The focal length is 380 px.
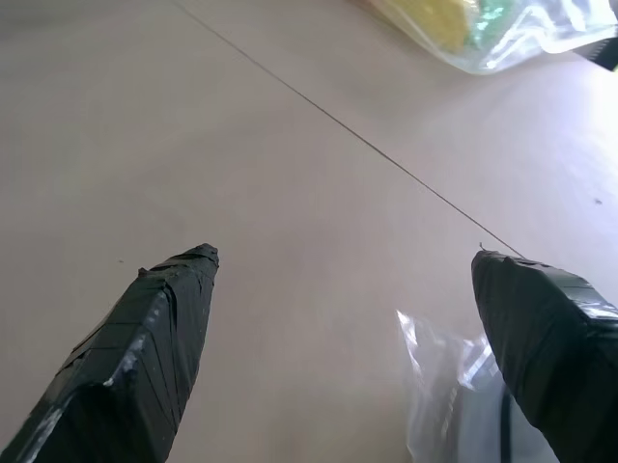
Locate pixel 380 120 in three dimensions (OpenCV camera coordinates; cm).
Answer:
(6.7, -9.7, 32.9)

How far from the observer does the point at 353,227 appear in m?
0.25

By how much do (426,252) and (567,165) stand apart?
0.20m

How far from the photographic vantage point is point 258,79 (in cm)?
33.2

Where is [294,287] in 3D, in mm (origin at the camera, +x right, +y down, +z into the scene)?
(-5, 30, 206)

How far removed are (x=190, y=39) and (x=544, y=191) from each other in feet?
1.12

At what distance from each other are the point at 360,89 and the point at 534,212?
18.4 cm

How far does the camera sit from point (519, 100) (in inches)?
15.50

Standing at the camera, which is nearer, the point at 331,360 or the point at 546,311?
the point at 546,311

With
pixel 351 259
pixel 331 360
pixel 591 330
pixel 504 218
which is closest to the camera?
pixel 591 330

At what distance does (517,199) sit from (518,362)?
0.26m

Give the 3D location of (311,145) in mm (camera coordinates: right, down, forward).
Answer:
(6, -67, 291)

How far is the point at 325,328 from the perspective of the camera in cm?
19.5

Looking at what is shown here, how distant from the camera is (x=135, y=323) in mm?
63

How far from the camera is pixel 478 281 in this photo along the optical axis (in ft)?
0.33

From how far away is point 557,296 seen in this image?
69mm

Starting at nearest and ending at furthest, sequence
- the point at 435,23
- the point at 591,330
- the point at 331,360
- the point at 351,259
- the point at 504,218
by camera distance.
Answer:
the point at 591,330 → the point at 331,360 → the point at 351,259 → the point at 504,218 → the point at 435,23

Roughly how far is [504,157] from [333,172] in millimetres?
164

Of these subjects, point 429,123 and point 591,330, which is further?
point 429,123

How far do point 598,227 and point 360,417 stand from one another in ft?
0.84

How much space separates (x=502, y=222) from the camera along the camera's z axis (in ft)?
0.91

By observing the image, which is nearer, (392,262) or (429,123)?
(392,262)

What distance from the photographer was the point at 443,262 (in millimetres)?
243
